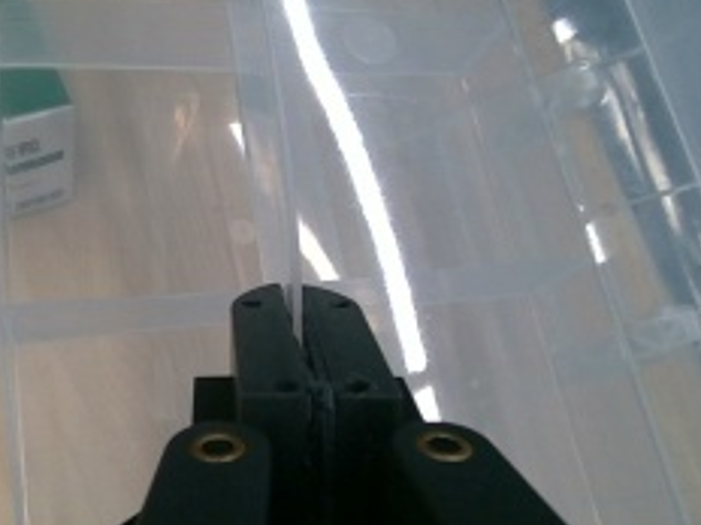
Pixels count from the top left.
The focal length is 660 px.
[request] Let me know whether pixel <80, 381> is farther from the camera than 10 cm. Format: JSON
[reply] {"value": true}
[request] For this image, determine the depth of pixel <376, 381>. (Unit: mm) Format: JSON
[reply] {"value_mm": 81}
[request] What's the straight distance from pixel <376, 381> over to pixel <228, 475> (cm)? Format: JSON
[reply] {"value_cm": 2.4}
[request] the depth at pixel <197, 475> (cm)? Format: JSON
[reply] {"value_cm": 6.4}
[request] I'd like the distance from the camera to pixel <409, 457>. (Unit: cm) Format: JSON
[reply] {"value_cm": 7.1}
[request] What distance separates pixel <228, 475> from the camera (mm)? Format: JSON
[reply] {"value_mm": 64}
